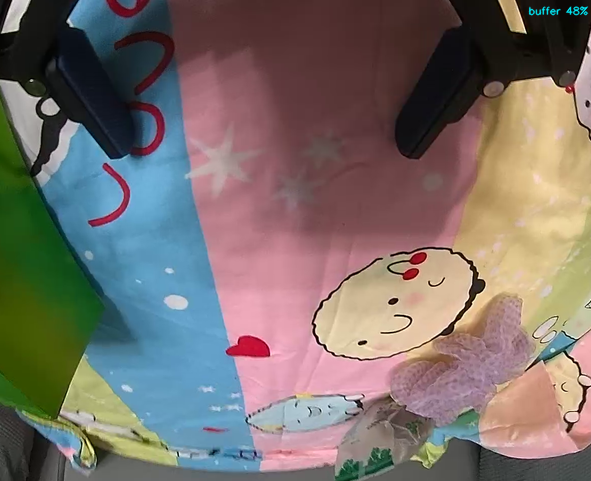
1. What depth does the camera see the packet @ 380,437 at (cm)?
19.9 centimeters.
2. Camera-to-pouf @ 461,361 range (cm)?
16.6 centimeters.
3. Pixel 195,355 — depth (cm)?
18.3 centimeters.
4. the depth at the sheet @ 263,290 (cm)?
15.1 centimeters.
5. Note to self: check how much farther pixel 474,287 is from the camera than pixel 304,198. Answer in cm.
4.4 centimeters.
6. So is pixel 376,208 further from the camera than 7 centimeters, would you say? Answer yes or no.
Yes.
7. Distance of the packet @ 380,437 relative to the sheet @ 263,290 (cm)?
15.8 centimeters.
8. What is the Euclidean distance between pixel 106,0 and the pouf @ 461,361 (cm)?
25.1 centimeters.
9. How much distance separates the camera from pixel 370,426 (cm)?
21.3 centimeters.
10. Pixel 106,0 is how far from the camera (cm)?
6.8 centimeters.
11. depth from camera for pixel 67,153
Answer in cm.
9.9 centimeters.
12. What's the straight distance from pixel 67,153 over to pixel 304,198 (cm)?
10.1 centimeters.
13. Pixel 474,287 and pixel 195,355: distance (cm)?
18.0 centimeters.
